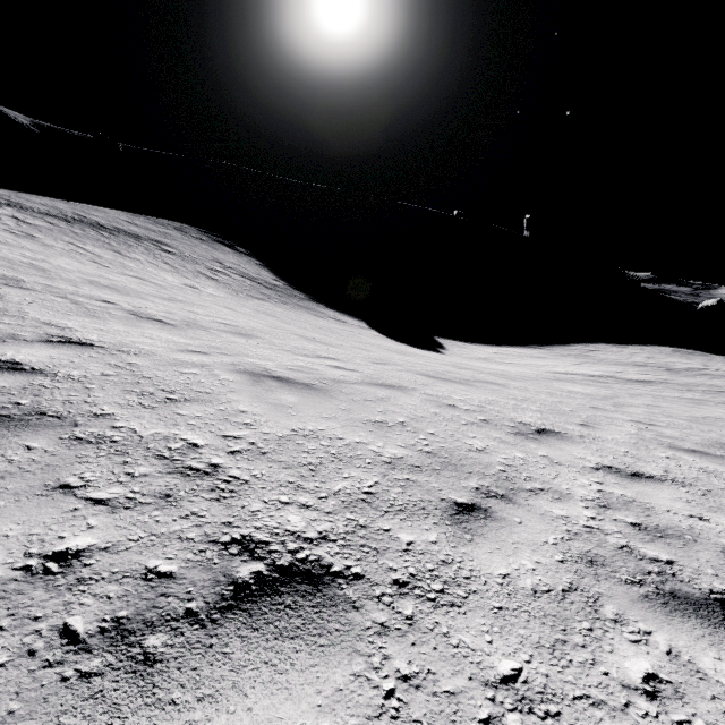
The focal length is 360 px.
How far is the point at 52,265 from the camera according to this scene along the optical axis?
10.2 meters

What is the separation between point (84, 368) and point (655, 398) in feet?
50.8

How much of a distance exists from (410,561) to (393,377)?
4672mm

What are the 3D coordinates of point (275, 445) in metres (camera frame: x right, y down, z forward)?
(-0.65, 0.63, 2.73)

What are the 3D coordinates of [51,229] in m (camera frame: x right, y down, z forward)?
(-15.39, -6.59, 17.94)

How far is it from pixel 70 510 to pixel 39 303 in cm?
606

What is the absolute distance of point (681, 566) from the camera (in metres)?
2.19

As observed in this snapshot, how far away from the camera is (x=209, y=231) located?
1656 inches

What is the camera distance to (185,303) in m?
10.9

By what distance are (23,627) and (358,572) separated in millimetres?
1194

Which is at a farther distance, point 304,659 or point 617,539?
point 617,539

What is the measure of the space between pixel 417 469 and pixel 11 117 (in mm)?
99101

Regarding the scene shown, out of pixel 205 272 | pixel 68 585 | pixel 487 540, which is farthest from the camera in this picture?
pixel 205 272

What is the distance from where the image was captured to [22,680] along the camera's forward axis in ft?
3.37

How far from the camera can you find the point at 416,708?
115 cm

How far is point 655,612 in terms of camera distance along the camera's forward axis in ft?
5.81

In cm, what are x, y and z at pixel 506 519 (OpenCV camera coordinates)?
(95, 104, 240)

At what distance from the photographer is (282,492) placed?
7.13 feet

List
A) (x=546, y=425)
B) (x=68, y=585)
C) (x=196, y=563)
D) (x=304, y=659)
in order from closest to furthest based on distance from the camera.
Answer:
(x=304, y=659)
(x=68, y=585)
(x=196, y=563)
(x=546, y=425)

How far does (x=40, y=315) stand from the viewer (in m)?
5.26

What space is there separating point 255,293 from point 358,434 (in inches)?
824

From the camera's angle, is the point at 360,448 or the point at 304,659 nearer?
the point at 304,659

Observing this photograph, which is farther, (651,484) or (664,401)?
(664,401)
